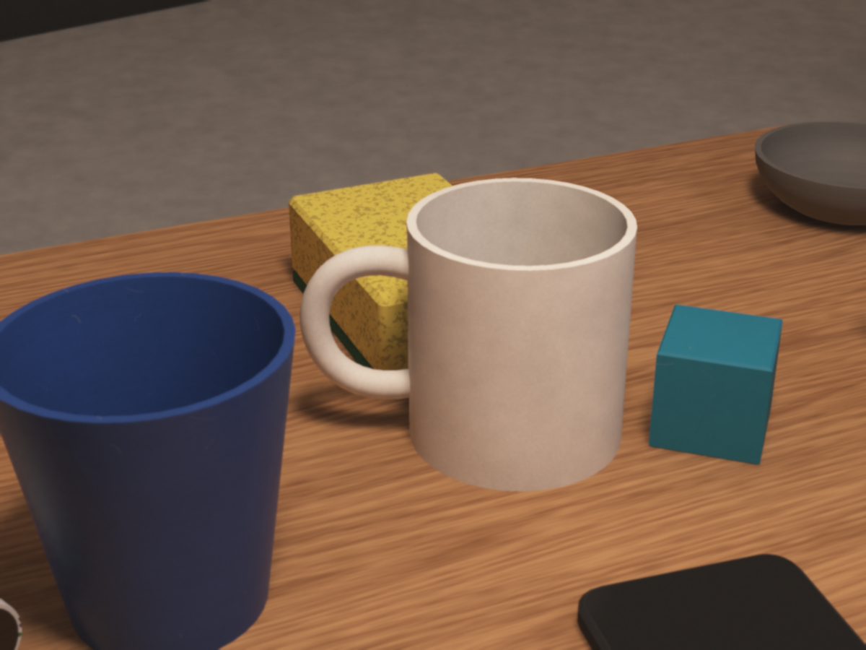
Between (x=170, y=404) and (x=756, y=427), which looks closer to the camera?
(x=170, y=404)

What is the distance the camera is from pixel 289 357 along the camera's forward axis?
34.8 cm

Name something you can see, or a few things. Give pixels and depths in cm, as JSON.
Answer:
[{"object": "mug", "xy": [500, 331], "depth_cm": 41.3}, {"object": "cup", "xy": [154, 484], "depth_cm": 32.9}]

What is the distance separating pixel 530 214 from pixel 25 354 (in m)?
0.186

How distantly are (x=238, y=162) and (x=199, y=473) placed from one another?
2101mm

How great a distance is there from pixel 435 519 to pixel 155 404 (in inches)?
3.80

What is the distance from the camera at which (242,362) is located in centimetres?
38.7

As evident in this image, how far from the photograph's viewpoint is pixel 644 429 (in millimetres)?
473

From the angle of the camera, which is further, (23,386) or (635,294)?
(635,294)

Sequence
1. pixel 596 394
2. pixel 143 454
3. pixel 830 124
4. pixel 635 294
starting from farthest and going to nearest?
pixel 830 124 > pixel 635 294 > pixel 596 394 > pixel 143 454

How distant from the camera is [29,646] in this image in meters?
0.374

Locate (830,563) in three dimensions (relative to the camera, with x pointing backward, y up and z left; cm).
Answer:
(-40.6, -7.3, -12.2)

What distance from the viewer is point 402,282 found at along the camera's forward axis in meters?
0.488

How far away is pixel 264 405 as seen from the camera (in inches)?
13.35

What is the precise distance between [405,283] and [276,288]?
10.4 cm

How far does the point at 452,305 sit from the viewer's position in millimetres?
416

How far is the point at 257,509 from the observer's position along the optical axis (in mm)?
357

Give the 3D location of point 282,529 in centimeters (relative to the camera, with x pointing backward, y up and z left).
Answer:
(-42.2, -6.5, 4.8)
